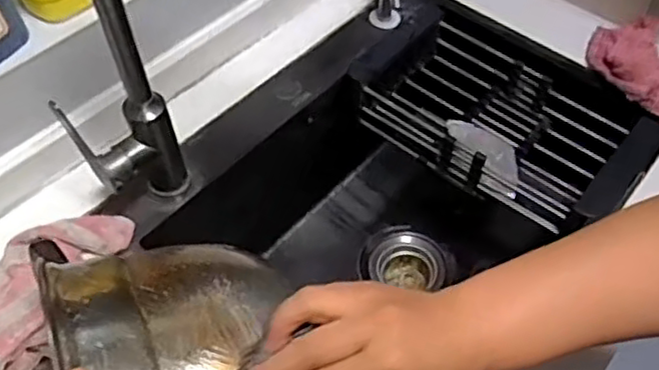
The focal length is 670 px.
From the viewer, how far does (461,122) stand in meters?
0.898

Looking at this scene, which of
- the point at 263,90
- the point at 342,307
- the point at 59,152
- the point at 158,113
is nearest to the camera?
the point at 342,307

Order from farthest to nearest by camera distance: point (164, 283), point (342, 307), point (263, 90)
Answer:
point (263, 90) > point (164, 283) > point (342, 307)

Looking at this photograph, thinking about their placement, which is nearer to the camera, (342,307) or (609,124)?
(342,307)

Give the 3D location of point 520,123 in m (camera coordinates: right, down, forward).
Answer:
(0.265, -0.086, 0.918)

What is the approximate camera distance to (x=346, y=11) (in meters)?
0.926

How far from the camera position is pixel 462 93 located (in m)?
0.947

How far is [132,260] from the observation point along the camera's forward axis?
45.7cm

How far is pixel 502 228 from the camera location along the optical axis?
3.124 ft

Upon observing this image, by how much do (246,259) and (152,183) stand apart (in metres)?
0.287

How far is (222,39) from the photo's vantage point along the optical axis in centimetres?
86.7

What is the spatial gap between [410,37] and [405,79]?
0.202 feet

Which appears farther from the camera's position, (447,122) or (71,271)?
(447,122)

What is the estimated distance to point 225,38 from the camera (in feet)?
2.848

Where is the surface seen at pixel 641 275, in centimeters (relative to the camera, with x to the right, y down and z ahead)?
(18.8, 5.5, 39.0)

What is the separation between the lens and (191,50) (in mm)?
828

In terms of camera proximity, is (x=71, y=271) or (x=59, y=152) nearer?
(x=71, y=271)

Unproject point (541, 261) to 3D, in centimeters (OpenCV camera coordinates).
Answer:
(13.3, 4.8, 41.0)

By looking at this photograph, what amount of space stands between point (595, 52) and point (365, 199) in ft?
1.369

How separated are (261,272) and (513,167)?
503 mm

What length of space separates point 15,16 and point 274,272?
40.0cm

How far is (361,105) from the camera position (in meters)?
0.886

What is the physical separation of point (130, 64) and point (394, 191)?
529mm
